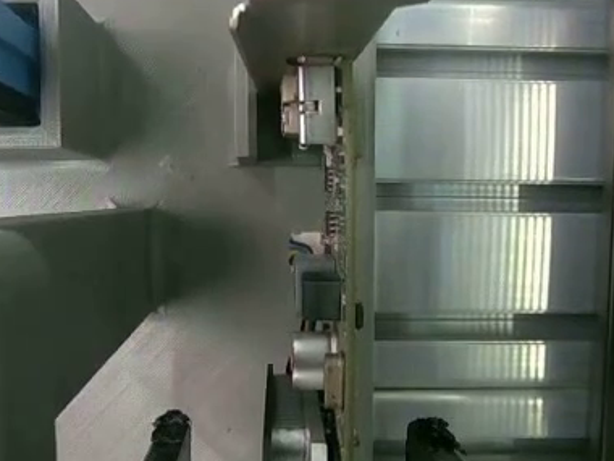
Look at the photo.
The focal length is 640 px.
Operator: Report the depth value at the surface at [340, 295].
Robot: 0.111 meters.
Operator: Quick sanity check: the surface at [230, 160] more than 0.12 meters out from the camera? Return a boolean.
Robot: True
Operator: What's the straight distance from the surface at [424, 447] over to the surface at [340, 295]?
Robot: 0.045 meters.
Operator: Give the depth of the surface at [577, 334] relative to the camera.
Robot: 0.200 meters.
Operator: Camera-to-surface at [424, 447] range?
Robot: 0.134 meters.
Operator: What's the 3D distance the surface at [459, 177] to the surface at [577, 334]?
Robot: 0.061 meters.
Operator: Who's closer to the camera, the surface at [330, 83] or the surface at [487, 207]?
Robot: The surface at [330, 83].
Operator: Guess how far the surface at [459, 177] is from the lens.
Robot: 0.194 meters.
